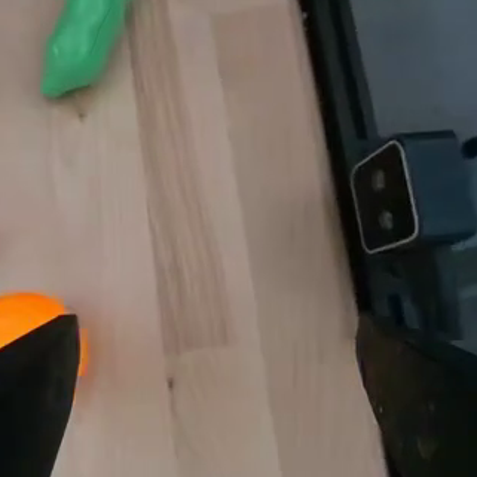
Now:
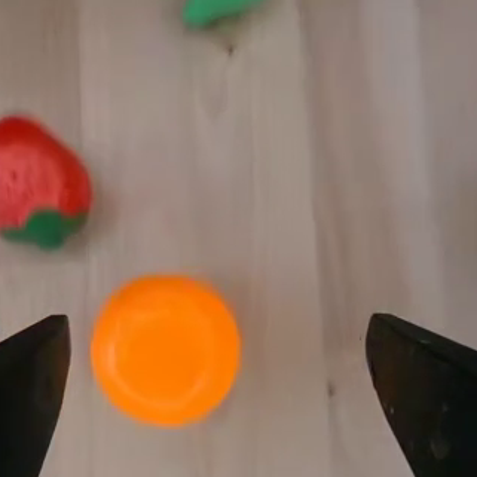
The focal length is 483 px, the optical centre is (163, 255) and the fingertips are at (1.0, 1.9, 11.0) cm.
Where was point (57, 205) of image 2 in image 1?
out of view
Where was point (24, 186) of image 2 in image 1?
out of view
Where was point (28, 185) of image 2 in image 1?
out of view
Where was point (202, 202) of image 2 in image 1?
[61, 237]
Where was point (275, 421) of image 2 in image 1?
[125, 412]
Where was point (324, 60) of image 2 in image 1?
[156, 122]
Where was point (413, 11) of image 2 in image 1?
[222, 85]
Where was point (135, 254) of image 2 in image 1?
[6, 281]
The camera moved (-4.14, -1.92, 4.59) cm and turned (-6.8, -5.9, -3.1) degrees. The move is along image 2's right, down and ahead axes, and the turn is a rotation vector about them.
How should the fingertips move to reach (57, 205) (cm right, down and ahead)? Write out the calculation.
In image 1: out of view, so can't triangulate
Estimated depth ≈ 16.5 cm
Right of the camera = (x − centre x) × depth / focal length = (57 − 163) × 16.5 / 483 = -3.6 cm
Down from the camera = (y − centre y) × depth / focal length = (205 − 255) × 16.5 / 483 = -1.7 cm
From the fingertips = (right, down, depth) − fingertips = (-3.6, -1.7, 16.5) − (1.0, 1.9, 11.0) = (-4.6, -3.6, 5.5) cm
If I closed now, would that point be between the fingertips? no
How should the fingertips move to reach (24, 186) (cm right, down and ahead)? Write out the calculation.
In image 1: out of view, so can't triangulate
Estimated depth ≈ 16.2 cm
Right of the camera = (x − centre x) × depth / focal length = (24 − 163) × 16.2 / 483 = -4.7 cm
Down from the camera = (y − centre y) × depth / focal length = (186 − 255) × 16.2 / 483 = -2.3 cm
From the fingertips = (right, down, depth) − fingertips = (-4.7, -2.3, 16.2) − (1.0, 1.9, 11.0) = (-5.7, -4.2, 5.2) cm
If I closed now, would that point be between the fingertips? no
